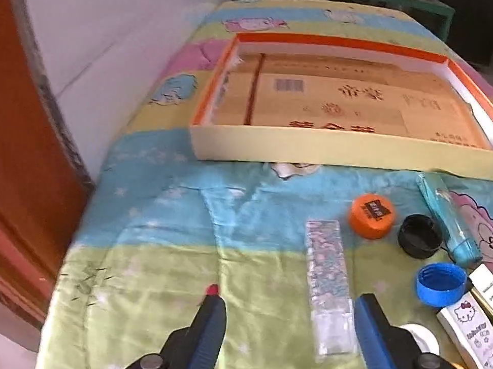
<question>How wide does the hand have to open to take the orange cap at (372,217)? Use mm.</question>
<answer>Roughly 29 millimeters.</answer>
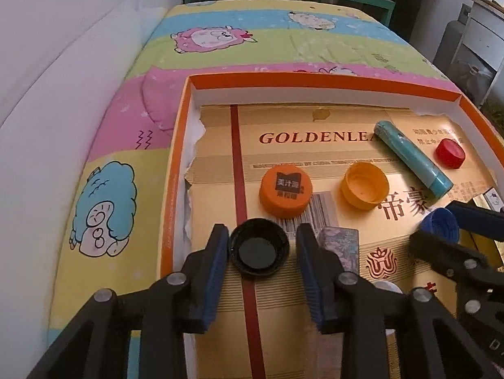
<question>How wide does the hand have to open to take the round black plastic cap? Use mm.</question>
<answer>Roughly 30 millimeters.</answer>
